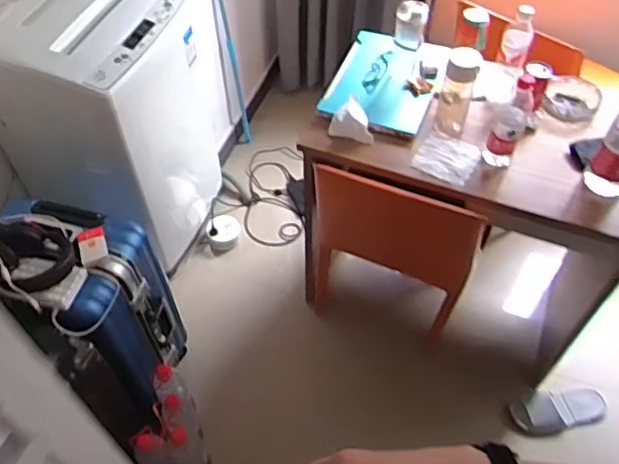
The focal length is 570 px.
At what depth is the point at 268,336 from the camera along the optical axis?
2333 millimetres

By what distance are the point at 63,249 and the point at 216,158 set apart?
1.04 meters

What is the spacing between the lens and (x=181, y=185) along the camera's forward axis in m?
2.28

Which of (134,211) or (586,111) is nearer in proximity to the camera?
(586,111)

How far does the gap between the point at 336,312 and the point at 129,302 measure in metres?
0.80

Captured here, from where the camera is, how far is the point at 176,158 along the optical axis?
2.23m

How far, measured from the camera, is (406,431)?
6.700ft

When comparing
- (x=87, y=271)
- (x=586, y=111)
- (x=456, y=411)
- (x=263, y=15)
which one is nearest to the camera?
(x=87, y=271)

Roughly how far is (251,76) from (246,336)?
3.896 feet

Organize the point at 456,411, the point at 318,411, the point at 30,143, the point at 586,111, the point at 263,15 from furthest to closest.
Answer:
the point at 263,15
the point at 318,411
the point at 456,411
the point at 30,143
the point at 586,111

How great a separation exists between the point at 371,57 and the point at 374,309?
794 millimetres

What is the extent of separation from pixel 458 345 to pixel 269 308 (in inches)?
31.61

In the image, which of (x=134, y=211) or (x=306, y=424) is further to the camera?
(x=306, y=424)

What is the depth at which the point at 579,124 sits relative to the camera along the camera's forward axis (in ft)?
4.72

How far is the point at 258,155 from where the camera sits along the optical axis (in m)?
2.53

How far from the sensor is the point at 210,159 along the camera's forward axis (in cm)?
226.0

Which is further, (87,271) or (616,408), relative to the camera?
(616,408)

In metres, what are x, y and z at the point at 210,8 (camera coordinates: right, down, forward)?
(-0.347, -0.787, 1.979)

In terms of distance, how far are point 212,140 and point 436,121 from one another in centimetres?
103.3

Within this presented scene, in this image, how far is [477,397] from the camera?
1801 millimetres

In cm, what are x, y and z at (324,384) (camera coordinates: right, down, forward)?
(5.9, 61.3, 228.8)

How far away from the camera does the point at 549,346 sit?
2.01 m

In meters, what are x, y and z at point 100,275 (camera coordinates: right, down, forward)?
(-0.481, 0.101, 1.278)
